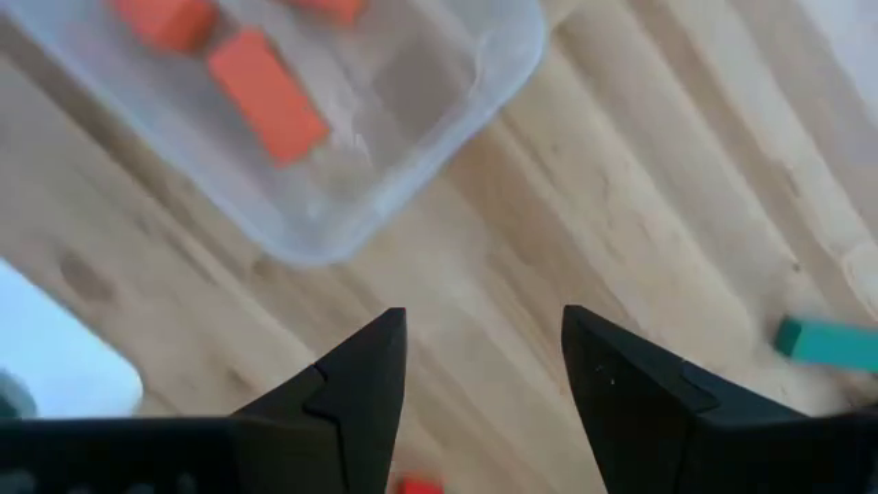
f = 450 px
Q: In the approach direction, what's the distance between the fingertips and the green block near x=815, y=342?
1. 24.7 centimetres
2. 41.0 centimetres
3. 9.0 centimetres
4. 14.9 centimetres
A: 4
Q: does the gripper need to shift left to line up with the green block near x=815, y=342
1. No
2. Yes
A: 1
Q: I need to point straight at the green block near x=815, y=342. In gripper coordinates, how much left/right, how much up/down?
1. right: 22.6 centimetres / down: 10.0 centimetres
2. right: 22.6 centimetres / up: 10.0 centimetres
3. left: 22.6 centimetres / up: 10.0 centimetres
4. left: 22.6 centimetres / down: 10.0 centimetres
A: 1
